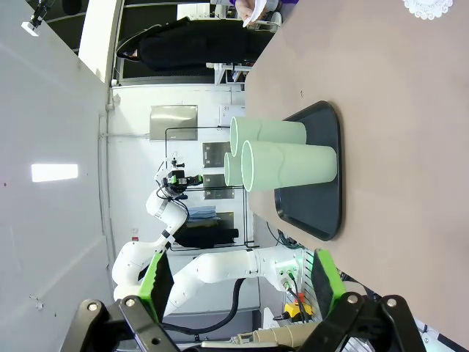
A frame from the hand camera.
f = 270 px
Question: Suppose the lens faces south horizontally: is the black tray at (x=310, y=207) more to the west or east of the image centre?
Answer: west

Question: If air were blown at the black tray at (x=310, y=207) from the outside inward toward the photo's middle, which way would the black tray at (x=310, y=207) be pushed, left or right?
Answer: left

